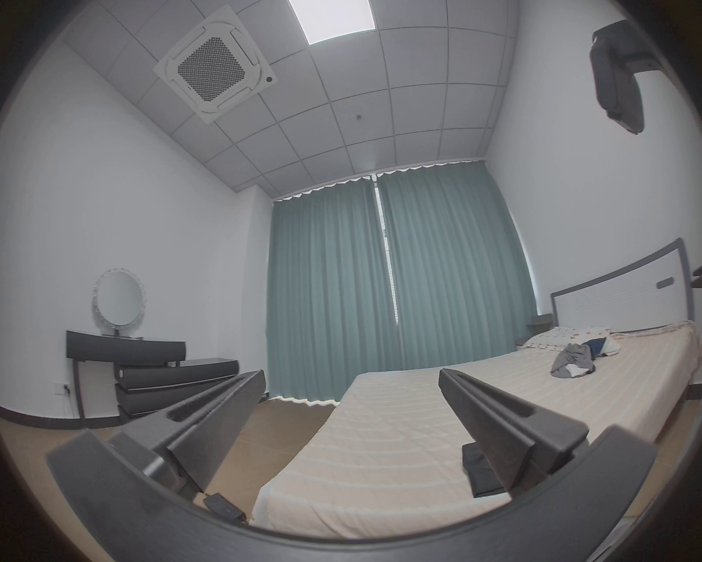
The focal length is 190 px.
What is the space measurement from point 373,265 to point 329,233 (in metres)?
0.740

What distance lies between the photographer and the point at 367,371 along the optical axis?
1.927 m

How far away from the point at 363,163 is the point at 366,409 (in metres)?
2.684

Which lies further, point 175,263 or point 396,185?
point 396,185

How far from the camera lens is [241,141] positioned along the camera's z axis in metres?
1.711

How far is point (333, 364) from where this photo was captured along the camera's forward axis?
203.0cm

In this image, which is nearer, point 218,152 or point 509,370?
point 509,370

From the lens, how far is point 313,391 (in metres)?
2.007

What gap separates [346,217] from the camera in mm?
2446

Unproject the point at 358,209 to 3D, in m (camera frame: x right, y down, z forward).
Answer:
(0.119, -0.951, 2.432)

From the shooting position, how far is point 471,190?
6.892 feet

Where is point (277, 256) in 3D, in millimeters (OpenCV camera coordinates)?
(-1017, -349, 2569)

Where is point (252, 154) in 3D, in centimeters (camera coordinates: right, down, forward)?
(-119.8, -157.2, 192.9)

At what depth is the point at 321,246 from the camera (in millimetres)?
2433

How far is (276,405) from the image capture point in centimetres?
184.0

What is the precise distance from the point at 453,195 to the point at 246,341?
311.6 cm

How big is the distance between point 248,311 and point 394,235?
196.4 centimetres

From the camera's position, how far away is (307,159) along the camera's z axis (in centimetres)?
217.3

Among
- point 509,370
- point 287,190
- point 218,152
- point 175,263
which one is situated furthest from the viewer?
point 287,190

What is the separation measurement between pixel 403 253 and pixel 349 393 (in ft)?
5.267

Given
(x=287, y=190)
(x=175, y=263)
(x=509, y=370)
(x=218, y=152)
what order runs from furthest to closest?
(x=287, y=190) > (x=218, y=152) > (x=175, y=263) > (x=509, y=370)

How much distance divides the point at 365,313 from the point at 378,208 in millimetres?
1350

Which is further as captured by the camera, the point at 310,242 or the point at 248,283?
the point at 310,242
